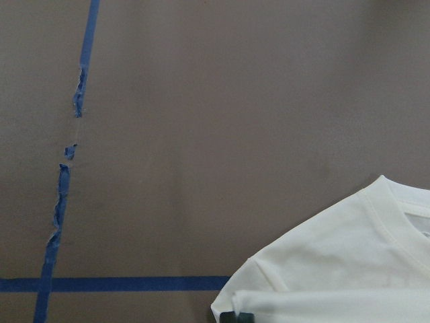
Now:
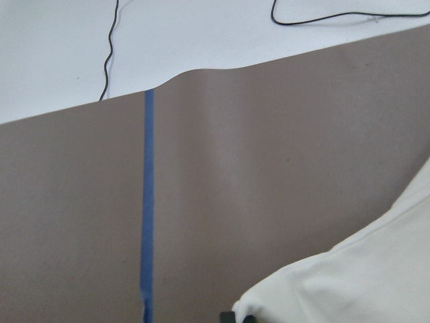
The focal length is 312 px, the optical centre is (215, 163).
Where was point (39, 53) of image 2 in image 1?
out of view
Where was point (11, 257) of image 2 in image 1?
out of view
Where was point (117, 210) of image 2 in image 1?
out of view
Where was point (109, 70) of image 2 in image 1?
out of view
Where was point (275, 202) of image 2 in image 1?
[206, 11]
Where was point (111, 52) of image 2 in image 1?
out of view
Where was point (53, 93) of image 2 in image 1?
out of view
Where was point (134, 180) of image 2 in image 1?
out of view
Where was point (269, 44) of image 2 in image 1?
out of view
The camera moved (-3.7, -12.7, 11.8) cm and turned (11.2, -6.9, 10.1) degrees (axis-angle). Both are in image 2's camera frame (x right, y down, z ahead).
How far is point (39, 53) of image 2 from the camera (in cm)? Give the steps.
Match in image 1: out of view, so can't triangulate
Depth ≈ 60.3 cm
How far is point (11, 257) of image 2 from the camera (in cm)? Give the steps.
Match in image 1: out of view, so can't triangulate
Depth ≈ 26.3 cm
